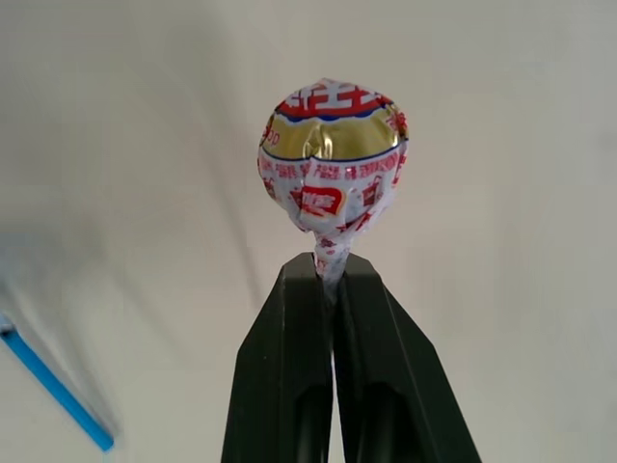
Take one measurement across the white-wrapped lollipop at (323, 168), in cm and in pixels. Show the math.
Physical size: about 2.9 cm
Endpoints: (265, 129), (383, 209)
Size in pixels = sqrt((383 - 265)^2 + (209 - 129)^2) = 143 px
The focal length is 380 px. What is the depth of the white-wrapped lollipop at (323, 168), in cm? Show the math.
Distance from the camera = focal length * physical size / size in pixels = 380 * 2.9 / 143 = 7.7 cm
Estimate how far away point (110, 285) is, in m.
0.138
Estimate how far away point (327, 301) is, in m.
0.081
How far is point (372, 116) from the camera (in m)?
0.074
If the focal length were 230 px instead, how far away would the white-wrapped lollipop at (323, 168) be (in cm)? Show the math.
Distance from the camera = focal length * physical size / size in pixels = 230 * 2.9 / 143 = 4.7 cm
